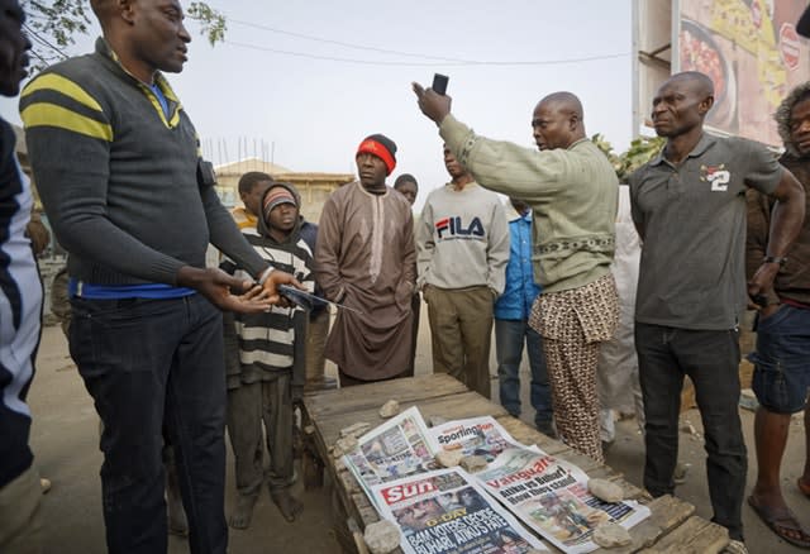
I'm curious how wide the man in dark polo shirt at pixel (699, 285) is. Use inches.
Approximately 19.8 in.
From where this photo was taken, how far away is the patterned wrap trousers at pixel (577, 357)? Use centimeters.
Approximately 200.2 cm.
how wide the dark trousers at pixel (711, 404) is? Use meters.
Approximately 0.364 m.
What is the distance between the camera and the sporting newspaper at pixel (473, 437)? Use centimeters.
Approximately 191.8 cm.
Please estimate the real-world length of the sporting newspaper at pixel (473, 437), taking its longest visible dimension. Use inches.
Approximately 15.8 in.
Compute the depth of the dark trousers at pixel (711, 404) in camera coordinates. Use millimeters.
Approximately 1956 mm.
